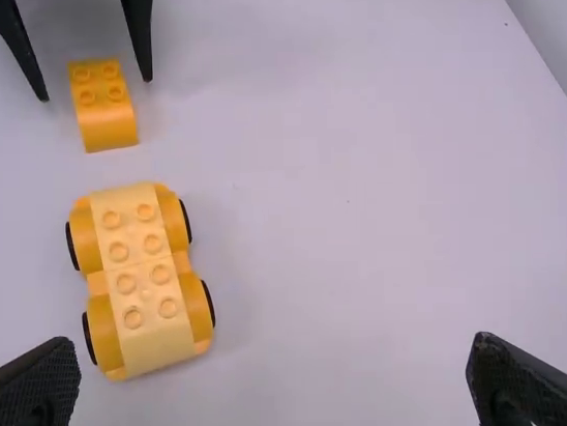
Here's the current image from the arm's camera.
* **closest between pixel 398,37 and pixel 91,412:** Pixel 91,412
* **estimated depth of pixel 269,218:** 10.3 in
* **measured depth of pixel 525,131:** 14.3 in
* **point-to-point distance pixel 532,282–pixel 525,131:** 5.5 in
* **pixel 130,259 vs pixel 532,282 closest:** Pixel 130,259
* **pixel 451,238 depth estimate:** 11.7 in
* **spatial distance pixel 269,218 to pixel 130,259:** 3.9 in
